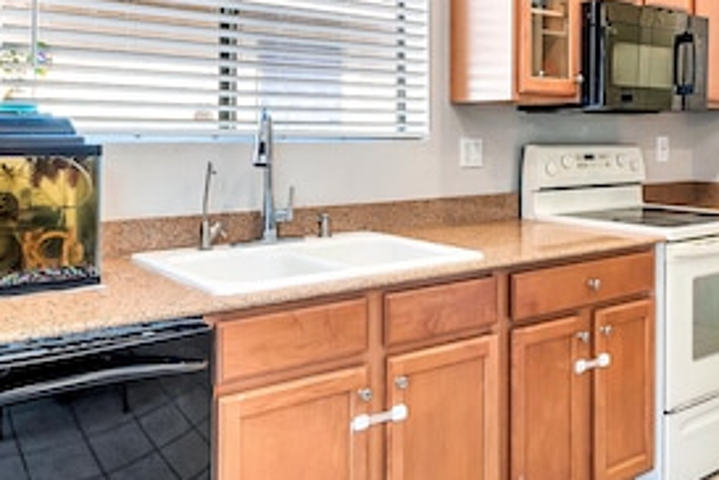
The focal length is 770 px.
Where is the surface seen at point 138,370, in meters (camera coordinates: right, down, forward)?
(-0.44, 0.25, 1.55)

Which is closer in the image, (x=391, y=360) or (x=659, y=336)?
(x=391, y=360)

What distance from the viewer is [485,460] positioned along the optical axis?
2264mm

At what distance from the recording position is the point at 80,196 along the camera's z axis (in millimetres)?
1752

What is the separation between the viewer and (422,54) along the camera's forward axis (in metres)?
2.80

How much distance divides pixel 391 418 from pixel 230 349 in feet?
1.69

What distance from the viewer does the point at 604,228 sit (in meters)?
2.85

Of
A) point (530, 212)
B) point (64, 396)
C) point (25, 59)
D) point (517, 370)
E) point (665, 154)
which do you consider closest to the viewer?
point (64, 396)

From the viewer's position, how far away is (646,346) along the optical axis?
2.68 m

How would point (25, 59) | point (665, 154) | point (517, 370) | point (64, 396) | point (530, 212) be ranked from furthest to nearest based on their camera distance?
point (665, 154) → point (530, 212) → point (517, 370) → point (25, 59) → point (64, 396)

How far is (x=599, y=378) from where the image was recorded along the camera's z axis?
2542 millimetres

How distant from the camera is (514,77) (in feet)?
8.79

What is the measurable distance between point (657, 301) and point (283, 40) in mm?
1535

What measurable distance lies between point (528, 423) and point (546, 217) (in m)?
1.01

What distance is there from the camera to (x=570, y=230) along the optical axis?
2.82 m

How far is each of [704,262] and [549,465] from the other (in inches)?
37.3

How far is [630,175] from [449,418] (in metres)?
1.80

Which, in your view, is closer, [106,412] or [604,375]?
[106,412]

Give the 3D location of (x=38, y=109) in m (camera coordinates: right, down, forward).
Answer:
(-0.81, -0.33, 1.88)

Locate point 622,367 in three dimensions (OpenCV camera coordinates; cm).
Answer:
(85, 40, 262)

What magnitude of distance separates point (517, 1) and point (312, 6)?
0.74 metres

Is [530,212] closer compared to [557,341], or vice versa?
[557,341]

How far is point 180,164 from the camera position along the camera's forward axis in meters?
2.25
